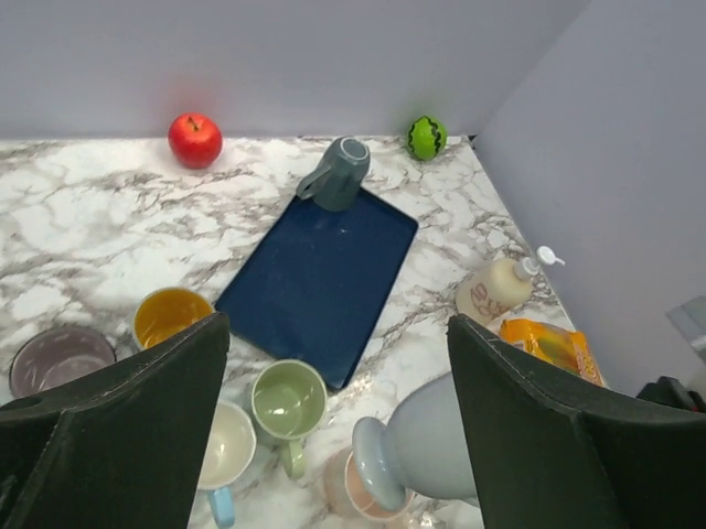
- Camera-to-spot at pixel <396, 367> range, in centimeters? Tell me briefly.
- It's 65.4 cm away.
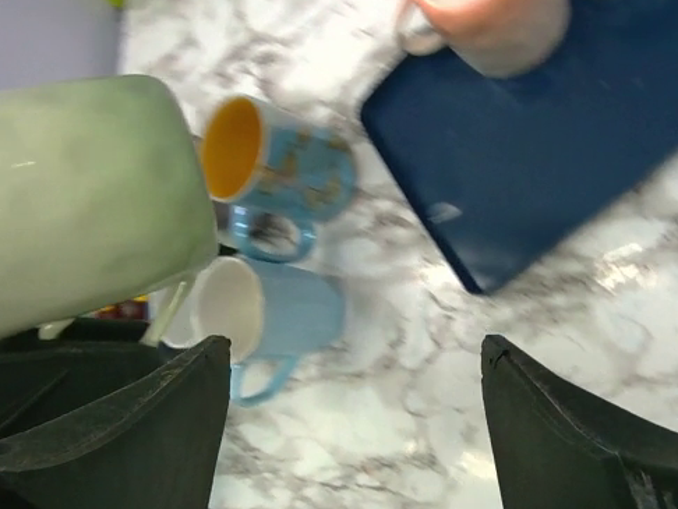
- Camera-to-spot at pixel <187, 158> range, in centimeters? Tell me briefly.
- It's 20.2 cm away.
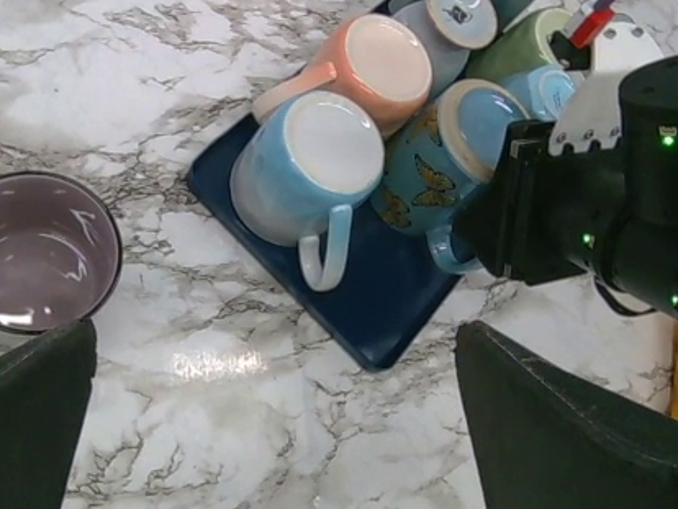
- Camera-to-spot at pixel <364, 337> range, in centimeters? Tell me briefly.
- It's 49.2 cm away.
